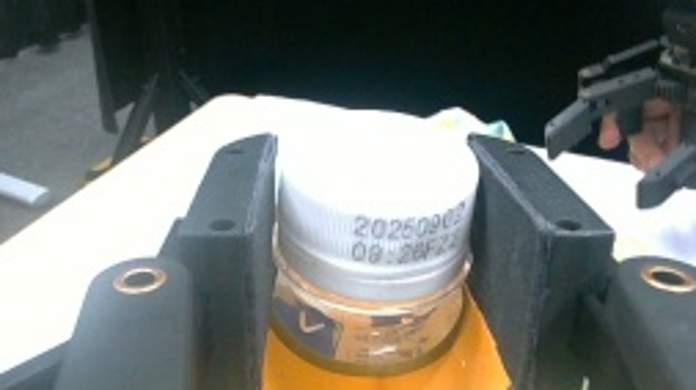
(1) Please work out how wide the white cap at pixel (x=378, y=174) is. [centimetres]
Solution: 3.1cm
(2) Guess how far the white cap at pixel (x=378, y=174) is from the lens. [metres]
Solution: 0.096m
